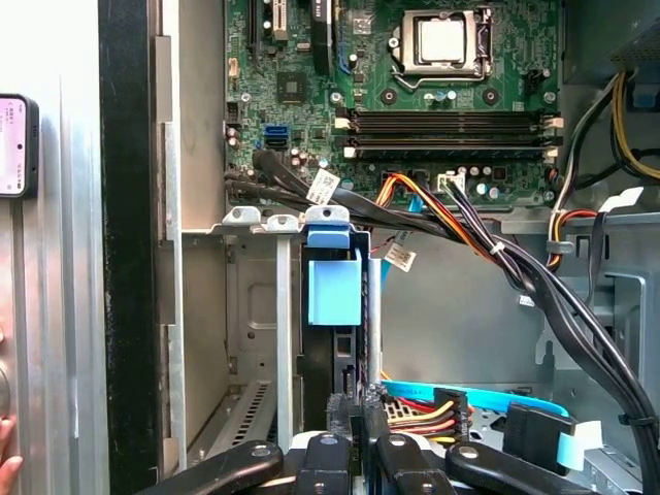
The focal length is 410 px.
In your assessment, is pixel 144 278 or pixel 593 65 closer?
pixel 144 278

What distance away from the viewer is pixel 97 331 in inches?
12.89

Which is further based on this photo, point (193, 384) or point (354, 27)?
point (354, 27)

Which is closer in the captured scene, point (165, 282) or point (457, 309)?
point (165, 282)

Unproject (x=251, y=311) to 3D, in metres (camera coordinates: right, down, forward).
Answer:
(-0.062, 0.047, 0.321)

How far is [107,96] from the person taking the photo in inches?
5.72

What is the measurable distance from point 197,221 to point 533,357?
277 millimetres

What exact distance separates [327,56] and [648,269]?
21.5cm

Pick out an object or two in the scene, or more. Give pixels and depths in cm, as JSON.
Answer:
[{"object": "disk", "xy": [335, 292], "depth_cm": 16.4}]

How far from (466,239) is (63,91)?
325 millimetres

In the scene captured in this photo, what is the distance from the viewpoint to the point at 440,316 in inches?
12.80

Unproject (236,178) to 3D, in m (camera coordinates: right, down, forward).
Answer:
(-0.061, -0.047, 0.264)

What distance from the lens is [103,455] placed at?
1.090 ft

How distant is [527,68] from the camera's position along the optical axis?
0.981ft

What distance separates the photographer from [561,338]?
208mm

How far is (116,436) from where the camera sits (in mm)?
150

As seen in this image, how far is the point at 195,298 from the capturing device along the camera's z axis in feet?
0.798

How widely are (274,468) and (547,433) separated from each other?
0.076 meters
